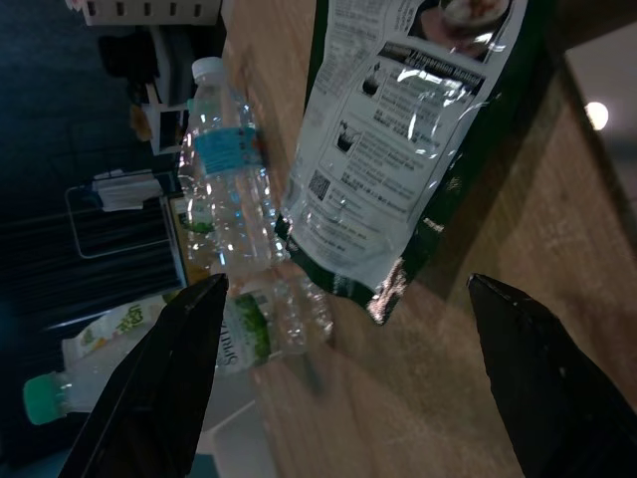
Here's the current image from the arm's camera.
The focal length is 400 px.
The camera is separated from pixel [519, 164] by fourteen centimetres.
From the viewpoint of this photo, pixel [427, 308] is twenty-one centimetres away.
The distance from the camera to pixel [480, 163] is fourteen centimetres.
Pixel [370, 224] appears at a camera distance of eighteen centimetres.
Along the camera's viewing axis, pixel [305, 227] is twenty-one centimetres out.
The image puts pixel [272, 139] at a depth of thirty-five centimetres.
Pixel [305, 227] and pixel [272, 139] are seventeen centimetres apart.
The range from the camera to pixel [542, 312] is eight centimetres.
